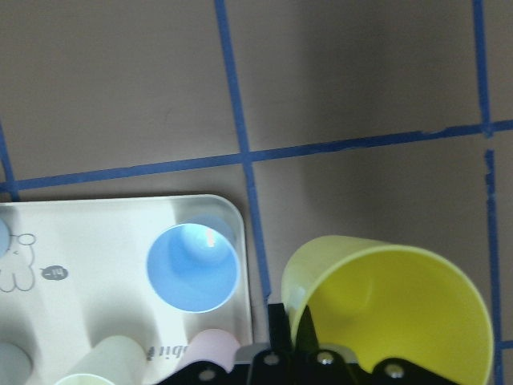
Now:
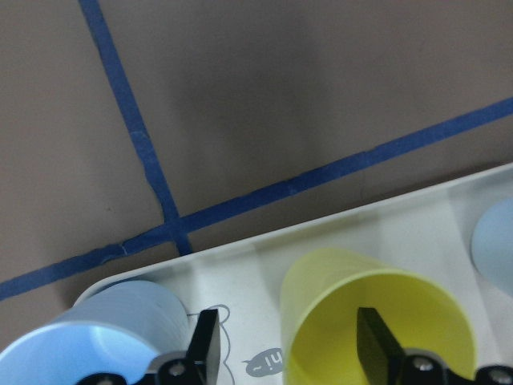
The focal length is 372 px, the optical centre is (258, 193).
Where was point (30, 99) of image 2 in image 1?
out of view
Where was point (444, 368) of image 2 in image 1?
on the gripper
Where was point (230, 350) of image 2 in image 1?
[34, 260]
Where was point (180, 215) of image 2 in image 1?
[15, 179]
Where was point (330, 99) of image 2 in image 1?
[109, 132]
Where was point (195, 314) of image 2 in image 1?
[15, 236]
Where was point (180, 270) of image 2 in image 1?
[9, 209]
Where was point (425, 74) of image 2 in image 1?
[169, 129]
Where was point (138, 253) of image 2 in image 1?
out of view
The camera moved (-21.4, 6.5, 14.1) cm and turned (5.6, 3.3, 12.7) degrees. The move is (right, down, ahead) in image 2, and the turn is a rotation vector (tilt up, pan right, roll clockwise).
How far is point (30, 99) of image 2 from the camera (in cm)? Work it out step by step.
In image 1: out of view, so can't triangulate
Depth by eye: about 20.3 cm
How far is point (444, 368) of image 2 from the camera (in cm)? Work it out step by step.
In image 1: it moves with the camera, so can't triangulate
Depth by eye: about 10.8 cm
